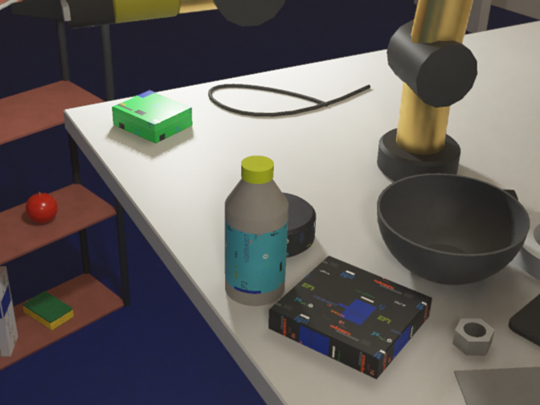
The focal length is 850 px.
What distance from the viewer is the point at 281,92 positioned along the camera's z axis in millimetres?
1233

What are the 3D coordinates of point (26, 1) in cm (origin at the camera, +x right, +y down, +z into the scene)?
(-22.6, -18.6, 79.4)

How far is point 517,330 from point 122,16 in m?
0.483

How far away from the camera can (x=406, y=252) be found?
0.817m

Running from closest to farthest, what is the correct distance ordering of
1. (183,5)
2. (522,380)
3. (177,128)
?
(522,380) < (183,5) < (177,128)

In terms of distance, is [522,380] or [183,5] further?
[183,5]

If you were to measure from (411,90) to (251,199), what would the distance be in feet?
1.014

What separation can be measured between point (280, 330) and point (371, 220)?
22.4 centimetres

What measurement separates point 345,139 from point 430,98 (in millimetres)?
183

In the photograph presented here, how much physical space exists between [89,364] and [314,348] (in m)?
1.401

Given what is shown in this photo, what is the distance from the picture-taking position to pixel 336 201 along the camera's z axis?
98.9cm

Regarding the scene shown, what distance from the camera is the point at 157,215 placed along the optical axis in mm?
953

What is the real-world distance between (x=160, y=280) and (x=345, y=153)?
134.7 cm

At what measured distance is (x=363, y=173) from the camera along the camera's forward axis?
1.045m

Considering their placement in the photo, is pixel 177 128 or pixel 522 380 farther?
pixel 177 128

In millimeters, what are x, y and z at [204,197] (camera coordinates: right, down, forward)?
(-76, -6, 989)

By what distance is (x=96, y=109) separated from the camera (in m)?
1.175

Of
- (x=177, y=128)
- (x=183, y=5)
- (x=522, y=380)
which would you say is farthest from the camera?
(x=177, y=128)

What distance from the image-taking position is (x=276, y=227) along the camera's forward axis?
0.781m

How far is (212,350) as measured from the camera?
2111 millimetres

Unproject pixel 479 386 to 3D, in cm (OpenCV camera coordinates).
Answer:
(18.2, 16.0, 73.2)

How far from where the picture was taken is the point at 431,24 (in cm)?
93.8
